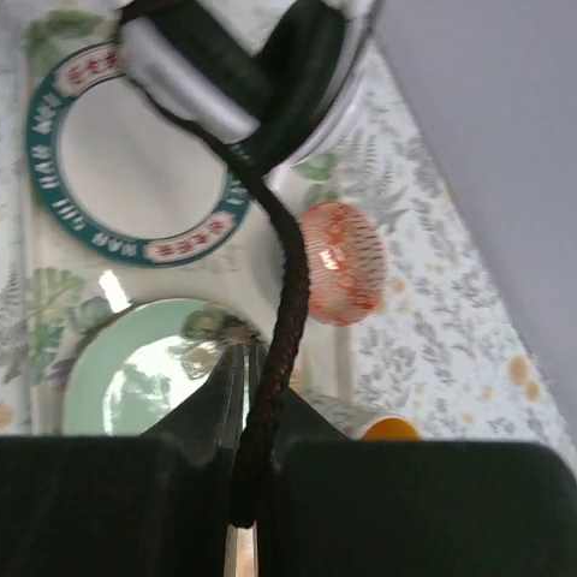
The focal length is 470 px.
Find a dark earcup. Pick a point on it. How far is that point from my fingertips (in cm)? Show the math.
Where the fingertips would meet: pixel (247, 354), depth ~ 14.9 cm
Dark earcup: pixel (185, 24), depth ~ 23.7 cm
Forward = object depth - fingertip depth = 23.7 - 14.9 = 8.8 cm
Right of the fingertips ~ -3.2 cm
Down from the fingertips ~ -15.5 cm
Straight-line distance = sqrt(forward**2 + right**2 + down**2) = sqrt(8.8**2 + (-3.2)**2 + (-15.5)**2) = 18.1 cm
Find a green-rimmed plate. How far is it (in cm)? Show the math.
Pixel: (129, 183)
Opposite edges: (40, 86), (200, 256)
Span in the image = sqrt((200 - 40)**2 + (256 - 86)**2) = 233 px
True span ~ 18.8 cm
Distance = focal length * true span / span in the image = 470 * 18.8 / 233 = 37.9 cm
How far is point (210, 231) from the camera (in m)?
0.431
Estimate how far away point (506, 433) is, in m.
0.620
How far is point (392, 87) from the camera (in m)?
0.569
